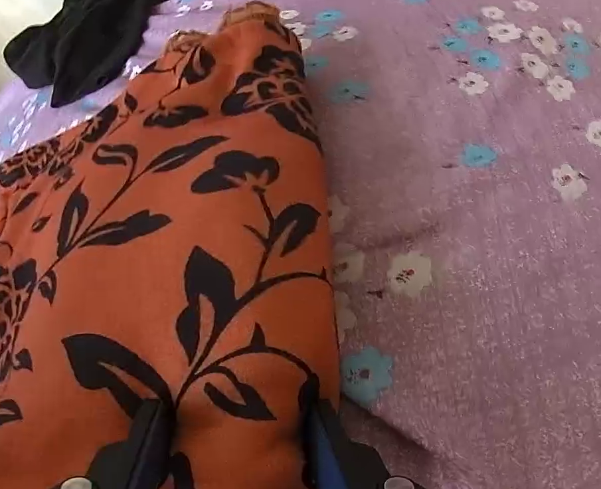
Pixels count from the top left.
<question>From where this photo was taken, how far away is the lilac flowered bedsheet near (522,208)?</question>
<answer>Its depth is about 14.9 centimeters.</answer>
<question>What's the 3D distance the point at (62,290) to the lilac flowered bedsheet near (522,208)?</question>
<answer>roughly 18.0 centimeters</answer>
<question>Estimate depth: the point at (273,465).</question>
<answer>About 9.5 centimeters.</answer>
